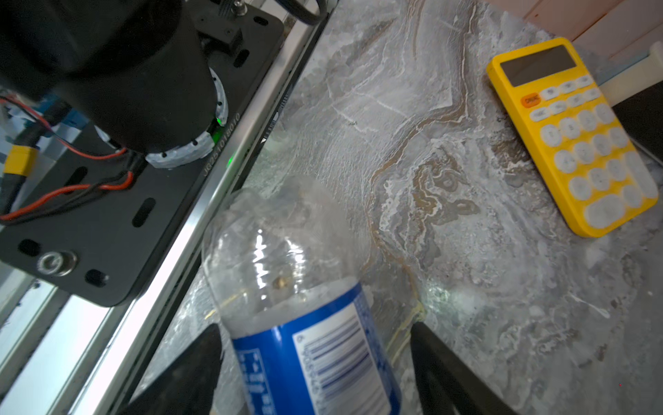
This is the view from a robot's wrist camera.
- Quick one: the yellow calculator @ 573,141 nearer the lens than the blue label @ 276,359? Write 1 for yes and 0 for no.
- 0
- how much further back is point 286,75 compared to point 191,231
- 4.2 cm
- Tell me how far into the scene point 465,58 sits, measured from the camera.
- 19.9 cm
- Which one is farther, camera-wise: point 151,78 or point 399,249?
- Point 399,249
- distance from camera to point 66,154?
- 12.6 cm
